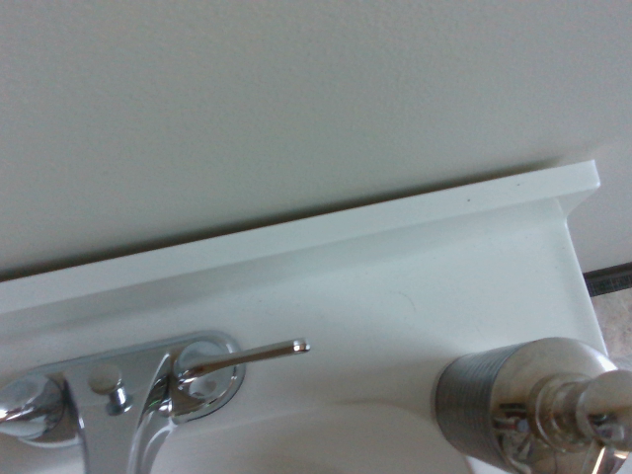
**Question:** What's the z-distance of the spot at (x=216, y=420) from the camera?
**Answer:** 41.9 cm

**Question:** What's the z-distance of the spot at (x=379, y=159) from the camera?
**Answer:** 36.7 cm

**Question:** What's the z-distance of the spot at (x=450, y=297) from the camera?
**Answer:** 45.1 cm

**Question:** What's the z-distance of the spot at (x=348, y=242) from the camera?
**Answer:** 41.9 cm

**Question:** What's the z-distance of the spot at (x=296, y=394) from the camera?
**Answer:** 42.9 cm

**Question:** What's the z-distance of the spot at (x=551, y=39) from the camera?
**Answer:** 28.6 cm

